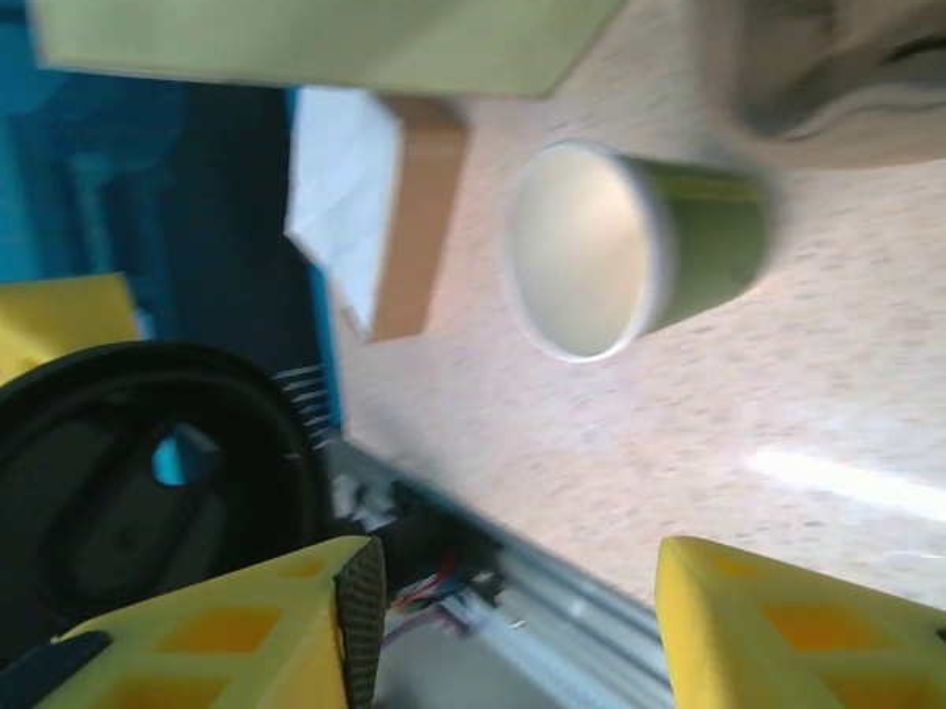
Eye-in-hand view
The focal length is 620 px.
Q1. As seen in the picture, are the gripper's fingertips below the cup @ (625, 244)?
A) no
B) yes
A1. B) yes

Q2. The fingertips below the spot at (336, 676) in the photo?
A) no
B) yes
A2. A) no

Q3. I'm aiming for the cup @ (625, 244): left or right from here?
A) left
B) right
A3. B) right

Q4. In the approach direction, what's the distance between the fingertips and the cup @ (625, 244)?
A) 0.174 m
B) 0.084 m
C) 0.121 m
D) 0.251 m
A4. A) 0.174 m

